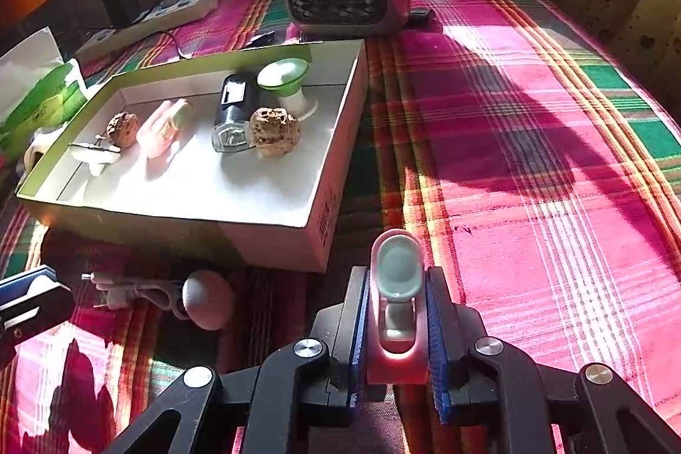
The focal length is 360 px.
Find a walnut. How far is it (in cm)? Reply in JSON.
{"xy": [276, 131], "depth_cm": 18.3}
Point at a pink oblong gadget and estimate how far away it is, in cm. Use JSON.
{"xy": [390, 361], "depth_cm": 9.7}
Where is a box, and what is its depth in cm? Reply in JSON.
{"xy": [201, 202], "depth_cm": 18.3}
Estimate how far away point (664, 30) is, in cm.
53.5
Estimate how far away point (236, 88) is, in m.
0.22
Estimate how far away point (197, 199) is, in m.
0.18
